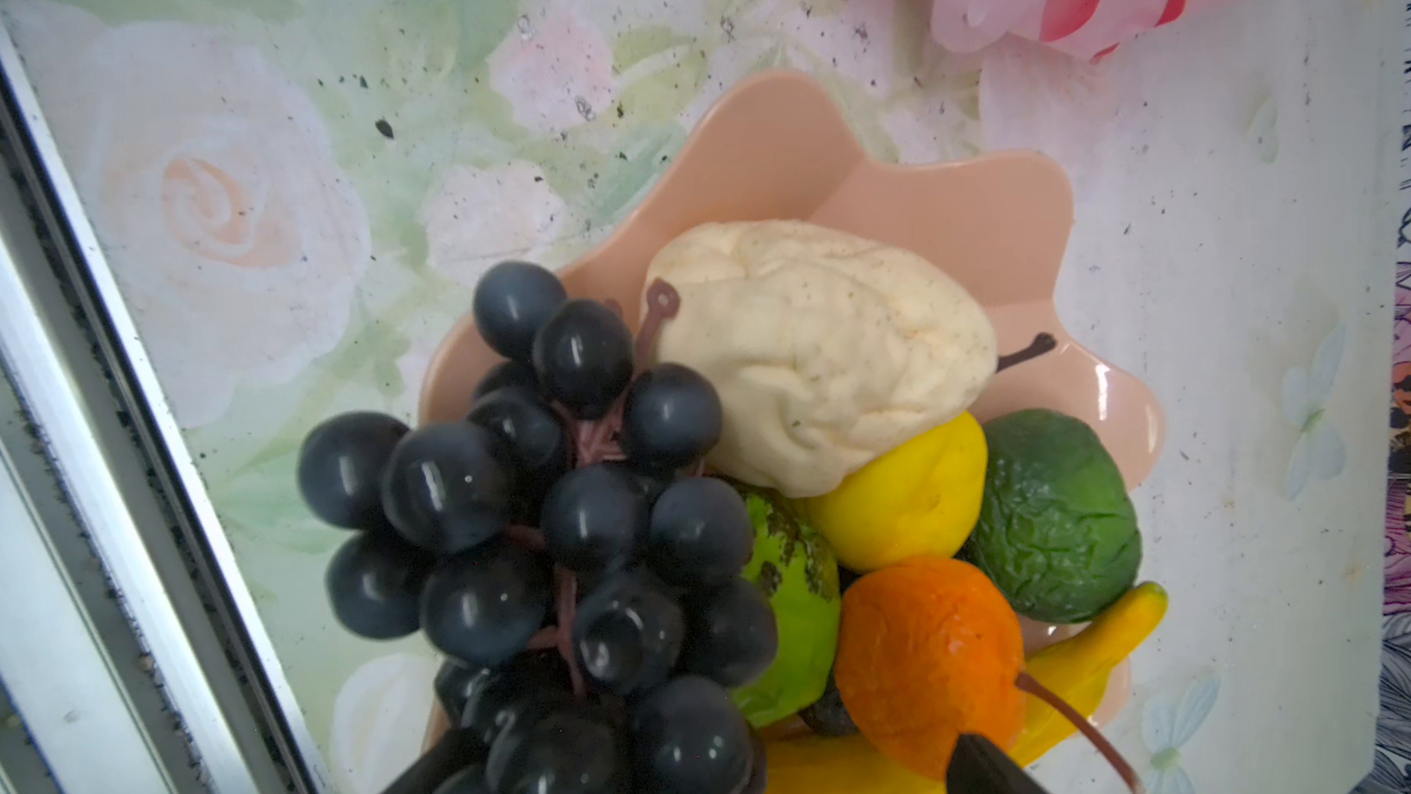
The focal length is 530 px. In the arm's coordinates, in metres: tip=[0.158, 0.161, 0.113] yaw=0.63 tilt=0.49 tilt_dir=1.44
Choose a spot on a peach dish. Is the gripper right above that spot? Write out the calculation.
Peach dish: at (949, 196)
Spot straight below the gripper: (604, 577)
Error right in the picture ≈ 0.101 m
Error up in the picture ≈ 0.120 m
Picture right, in the arm's axes = (cos(yaw), sin(yaw)) = (cos(0.63), sin(0.63)) = (0.808, 0.589)
Picture up, in the arm's axes = (-sin(yaw), cos(yaw)) = (-0.589, 0.808)
Move = error right × picture right + error up × picture up = 0.101 × (0.808, 0.589) + 0.120 × (-0.589, 0.808) = (0.011, 0.156) m
Target = tip + move = (0.158, 0.161) + (0.011, 0.156) = (0.169, 0.317) m
Distance to move = √(0.011² + 0.156²) = 0.156 m
Lined up (within 0.02 m)? 0.156 ≥ 0.02, so no
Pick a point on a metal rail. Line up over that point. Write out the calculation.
Metal rail: at (138, 471)
Spot straight below the gripper: (604, 577)
Error right in the picture ≈ -0.126 m
Error up in the picture ≈ 0.043 m
Picture right, in the arm's axes = (cos(yaw), sin(yaw)) = (cos(0.63), sin(0.63)) = (0.808, 0.589)
Picture up, in the arm's axes = (-sin(yaw), cos(yaw)) = (-0.589, 0.808)
Move = error right × picture right + error up × picture up = -0.126 × (0.808, 0.589) + 0.043 × (-0.589, 0.808) = (-0.127, -0.039) m
Target = tip + move = (0.158, 0.161) + (-0.127, -0.039) = (0.031, 0.122) m
Distance to move = √((-0.127)² + (-0.039)²) = 0.133 m
Lined up already (within 0.02 m)? 0.133 ≥ 0.02, so no
